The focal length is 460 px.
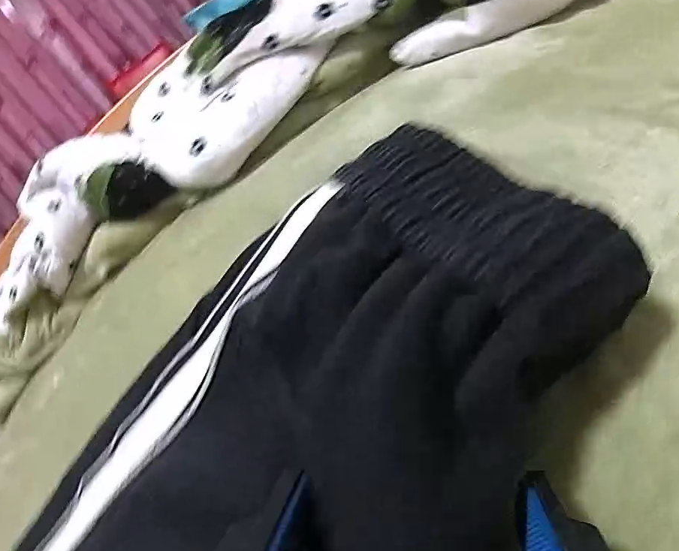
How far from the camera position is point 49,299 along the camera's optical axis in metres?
0.80

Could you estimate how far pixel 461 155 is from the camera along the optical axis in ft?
0.60

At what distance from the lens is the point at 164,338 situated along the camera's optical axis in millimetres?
413

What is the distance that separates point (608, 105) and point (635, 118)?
31 millimetres

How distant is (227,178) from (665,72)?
586mm

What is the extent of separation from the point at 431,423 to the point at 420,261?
58mm

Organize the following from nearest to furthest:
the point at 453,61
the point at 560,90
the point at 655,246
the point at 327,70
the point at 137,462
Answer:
1. the point at 655,246
2. the point at 137,462
3. the point at 560,90
4. the point at 453,61
5. the point at 327,70

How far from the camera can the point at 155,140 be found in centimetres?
72.5

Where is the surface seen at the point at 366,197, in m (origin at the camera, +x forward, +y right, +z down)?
(0.193, 0.011, -0.033)

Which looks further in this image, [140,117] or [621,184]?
[140,117]

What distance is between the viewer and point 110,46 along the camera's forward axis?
2.00m

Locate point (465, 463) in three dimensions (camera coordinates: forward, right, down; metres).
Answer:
(0.114, 0.033, 0.050)

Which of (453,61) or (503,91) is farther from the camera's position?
(453,61)

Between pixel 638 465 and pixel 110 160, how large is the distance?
85.1 centimetres

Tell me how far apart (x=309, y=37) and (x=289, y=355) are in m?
0.57

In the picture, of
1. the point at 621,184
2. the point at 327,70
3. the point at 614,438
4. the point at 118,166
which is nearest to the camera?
the point at 614,438

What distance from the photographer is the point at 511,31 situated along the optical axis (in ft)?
1.59

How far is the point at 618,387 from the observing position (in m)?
0.12

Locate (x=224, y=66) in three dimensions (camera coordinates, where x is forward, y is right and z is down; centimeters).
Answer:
(66.0, -18.7, -33.0)

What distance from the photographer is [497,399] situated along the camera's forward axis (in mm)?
119

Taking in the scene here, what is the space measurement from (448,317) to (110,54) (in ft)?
8.42

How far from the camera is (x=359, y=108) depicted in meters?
0.57

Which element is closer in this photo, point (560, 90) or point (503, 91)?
point (560, 90)
